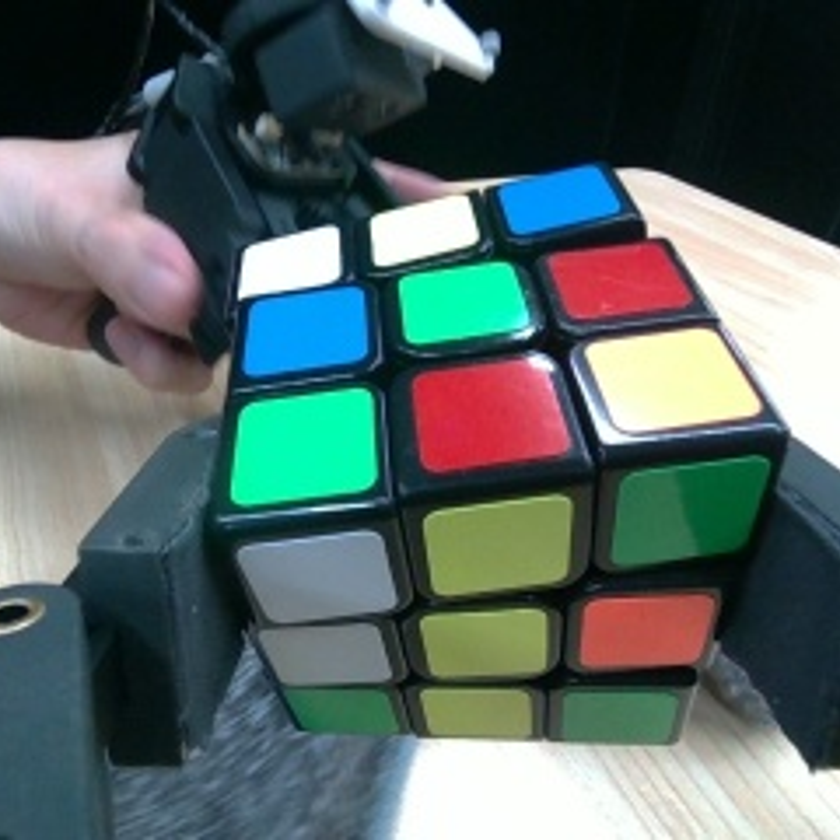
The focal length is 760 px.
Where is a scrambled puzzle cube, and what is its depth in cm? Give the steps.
Position in the image: (502, 453)
Opposite edges: (224, 441), (780, 460)
Apparent size = √((780 - 224)² + (460 - 441)²) = 556 px
Physical size ≈ 5.7 cm
Distance = focal length × physical size / apparent size = 760 × 5.7 / 556 = 7.8 cm
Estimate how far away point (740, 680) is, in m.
0.214
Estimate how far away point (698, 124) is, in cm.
141.4
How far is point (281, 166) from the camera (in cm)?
21.3
